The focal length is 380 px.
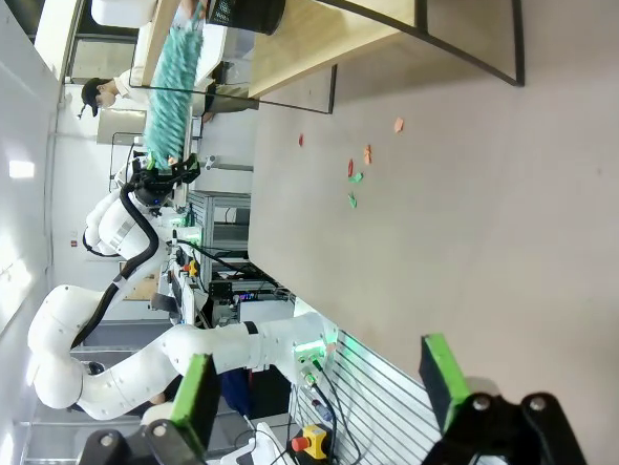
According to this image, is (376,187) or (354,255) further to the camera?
(354,255)

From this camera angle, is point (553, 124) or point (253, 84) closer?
point (553, 124)

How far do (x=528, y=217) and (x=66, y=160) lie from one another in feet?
19.27

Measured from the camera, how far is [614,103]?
0.790 ft

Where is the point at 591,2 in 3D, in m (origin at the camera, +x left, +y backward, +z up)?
(-0.271, -0.239, 0.222)

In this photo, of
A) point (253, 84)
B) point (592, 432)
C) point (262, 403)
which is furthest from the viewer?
point (262, 403)

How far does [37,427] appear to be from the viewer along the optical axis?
269.2cm

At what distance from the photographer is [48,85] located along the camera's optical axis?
3975mm

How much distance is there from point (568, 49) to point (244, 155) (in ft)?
11.97

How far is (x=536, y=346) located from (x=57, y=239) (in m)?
5.83

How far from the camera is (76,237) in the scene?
15.762 feet

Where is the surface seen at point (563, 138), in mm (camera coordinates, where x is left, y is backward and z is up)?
(-241, -293, 90)

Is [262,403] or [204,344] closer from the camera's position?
[204,344]

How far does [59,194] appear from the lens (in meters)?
4.65

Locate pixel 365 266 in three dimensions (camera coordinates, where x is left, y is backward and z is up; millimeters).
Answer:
(-87, -578, -52)

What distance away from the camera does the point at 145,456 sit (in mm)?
93

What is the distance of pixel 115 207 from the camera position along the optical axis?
2.628ft

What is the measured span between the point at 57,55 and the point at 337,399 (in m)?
5.74

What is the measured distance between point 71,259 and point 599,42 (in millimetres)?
5919

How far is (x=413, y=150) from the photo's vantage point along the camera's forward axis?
0.48 meters

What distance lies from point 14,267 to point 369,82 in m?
4.16

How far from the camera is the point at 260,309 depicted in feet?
8.61

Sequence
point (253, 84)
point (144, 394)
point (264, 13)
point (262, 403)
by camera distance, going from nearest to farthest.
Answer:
point (264, 13)
point (253, 84)
point (144, 394)
point (262, 403)
